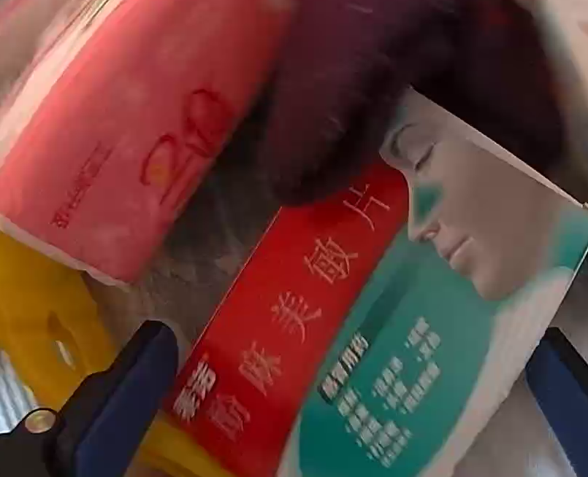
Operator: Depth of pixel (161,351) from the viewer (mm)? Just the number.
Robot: 111
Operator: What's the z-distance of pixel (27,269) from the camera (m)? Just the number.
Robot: 0.125
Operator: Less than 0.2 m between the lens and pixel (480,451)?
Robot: yep
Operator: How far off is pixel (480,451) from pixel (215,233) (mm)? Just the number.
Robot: 108
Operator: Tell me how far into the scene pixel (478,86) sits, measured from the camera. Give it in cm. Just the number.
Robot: 10.5
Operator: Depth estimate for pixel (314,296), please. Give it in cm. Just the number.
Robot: 11.2
